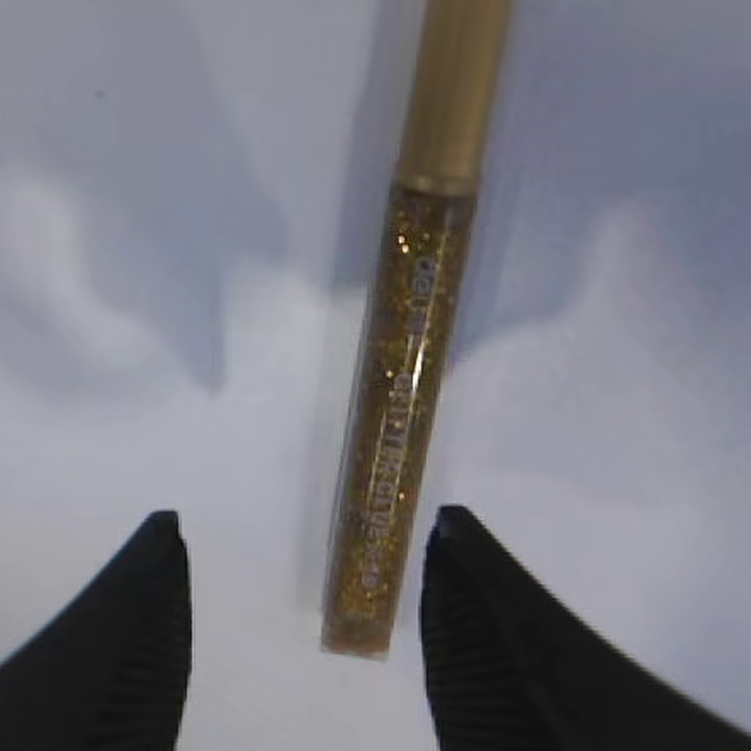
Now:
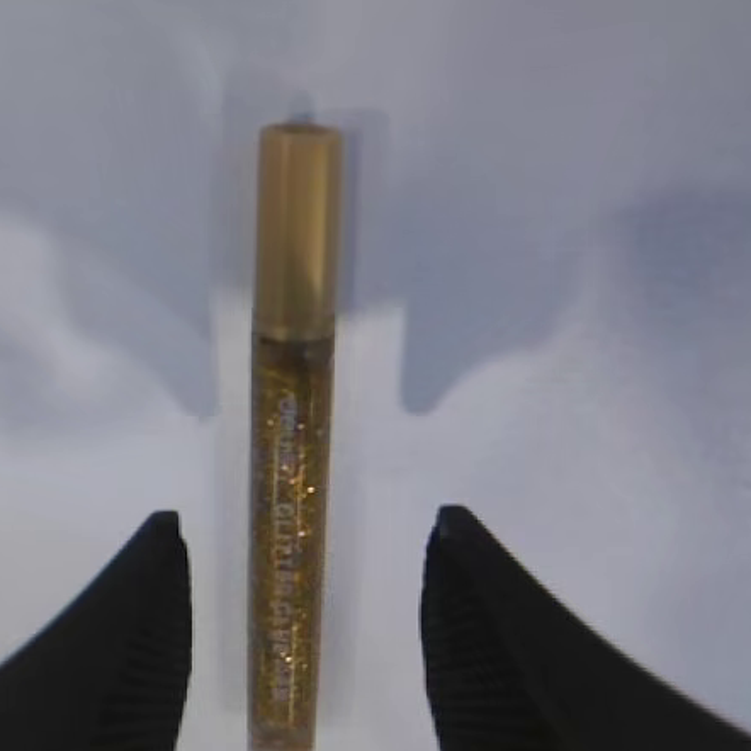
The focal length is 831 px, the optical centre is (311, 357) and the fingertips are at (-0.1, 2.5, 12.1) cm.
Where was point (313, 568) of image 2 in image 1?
[419, 449]
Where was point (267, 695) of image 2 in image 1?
[355, 582]
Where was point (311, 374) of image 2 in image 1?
[451, 235]
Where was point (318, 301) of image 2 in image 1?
[469, 155]
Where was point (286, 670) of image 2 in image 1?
[376, 556]
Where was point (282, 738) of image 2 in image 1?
[361, 631]
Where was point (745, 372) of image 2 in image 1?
out of view
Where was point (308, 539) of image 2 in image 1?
[421, 416]
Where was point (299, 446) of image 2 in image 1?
[428, 313]
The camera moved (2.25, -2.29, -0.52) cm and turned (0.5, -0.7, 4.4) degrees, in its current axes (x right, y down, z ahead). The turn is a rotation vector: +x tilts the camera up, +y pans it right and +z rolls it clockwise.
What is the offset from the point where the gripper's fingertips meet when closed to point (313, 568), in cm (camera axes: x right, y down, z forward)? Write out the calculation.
In image 1: (419, 449)
Lens distortion: small
With the camera's turn undone = (419, 449) rotated by (-0.5, 0.7, -4.4) degrees = (436, 448)
Shift in x = 436 - 313 = 123 px
Pixels from centre = 436 - 311 = 125 px
Depth = (focal length * move right - pixels from centre * move ahead) / shift = (831 * 2.25 - 125 * (-0.52)) / 123 = (1869.75 - (-65)) / 123 = 1934.75 / 123 = 15.7 cm
Right of the camera = (x - centre x) * depth / focal length = (313 - 311) * 15.7 / 831 = 0.0 cm
Down from the camera = (y - centre y) * depth / focal length = (568 - 357) * 15.7 / 831 = 4.0 cm
Offset = (right, down, depth) - fingertips = (0.0, 4.0, 15.7) - (-0.1, 2.5, 12.1) = (0.1, 1.5, 3.6) cm
If I closed now, would that point be between the fingertips? no
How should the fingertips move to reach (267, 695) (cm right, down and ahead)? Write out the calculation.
In image 1: (355, 582)
Lens distortion: small
With the camera's turn undone = (355, 582) rotated by (-0.5, 0.7, -4.4) degrees = (383, 586)
Shift in x = 383 - 267 = 116 px
Pixels from centre = 383 - 311 = 72 px
Depth = (focal length * move right - pixels from centre * move ahead) / shift = (831 * 2.25 - 72 * (-0.52)) / 116 = (1869.75 - (-37.44)) / 116 = 1907.19 / 116 = 16.4 cm
Right of the camera = (x - centre x) * depth / focal length = (267 - 311) * 16.4 / 831 = -0.9 cm
Down from the camera = (y - centre y) * depth / focal length = (695 - 357) * 16.4 / 831 = 6.7 cm
Offset = (right, down, depth) - fingertips = (-0.9, 6.7, 16.4) - (-0.1, 2.5, 12.1) = (-0.8, 4.2, 4.3) cm
If I closed now, would that point be between the fingertips? no
